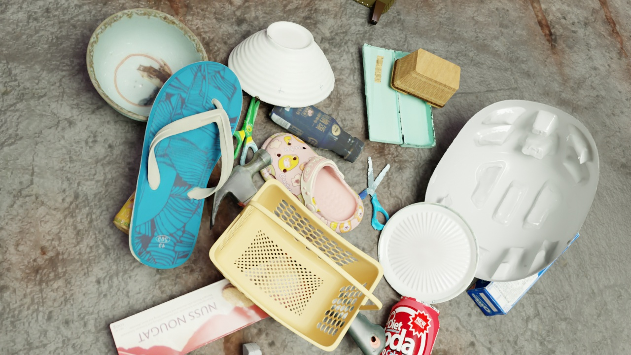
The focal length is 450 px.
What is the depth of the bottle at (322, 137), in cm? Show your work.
Endpoints: (275, 106), (358, 156)
Physical size ≈ 15.9 cm
Size in pixels = √((358 - 275)² + (156 - 106)²) = 97 px
Distance = focal length · physical size / size in pixels = 450 · 15.9 / 97 = 73.8 cm
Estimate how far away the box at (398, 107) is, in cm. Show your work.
Endpoints: (394, 50), (402, 146)
Physical size ≈ 17.5 cm
Size in pixels = √((402 - 394)² + (146 - 50)²) = 96 px
Distance = focal length · physical size / size in pixels = 450 · 17.5 / 96 = 82.0 cm
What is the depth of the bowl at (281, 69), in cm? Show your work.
Endpoints: (259, 31), (305, 106)
Physical size ≈ 14.1 cm
Size in pixels = √((305 - 259)² + (106 - 31)²) = 88 px
Distance = focal length · physical size / size in pixels = 450 · 14.1 / 88 = 72.1 cm
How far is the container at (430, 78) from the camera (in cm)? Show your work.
Endpoints: (394, 62), (457, 90)
Physical size ≈ 12.2 cm
Size in pixels = √((457 - 394)² + (90 - 62)²) = 69 px
Distance = focal length · physical size / size in pixels = 450 · 12.2 / 69 = 79.6 cm
